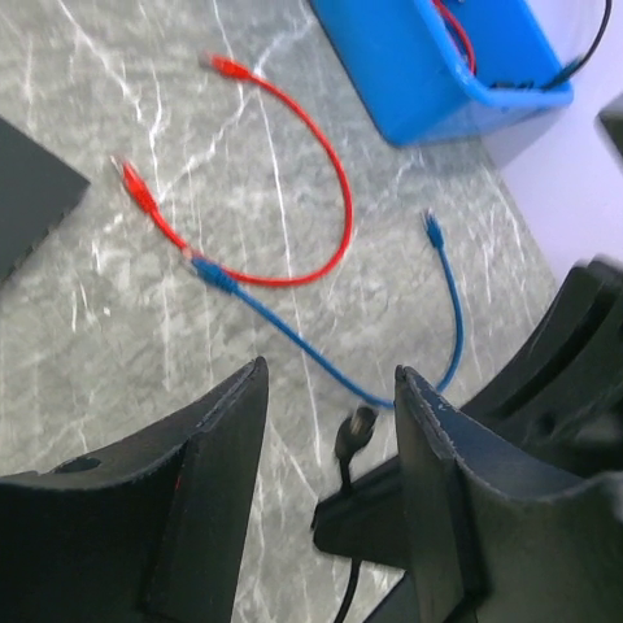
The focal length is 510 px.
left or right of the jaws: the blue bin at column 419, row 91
Right.
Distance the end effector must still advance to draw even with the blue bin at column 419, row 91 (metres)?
About 0.410 metres.
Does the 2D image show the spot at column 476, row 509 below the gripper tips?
Yes.
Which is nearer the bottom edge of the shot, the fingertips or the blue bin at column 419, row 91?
The fingertips.
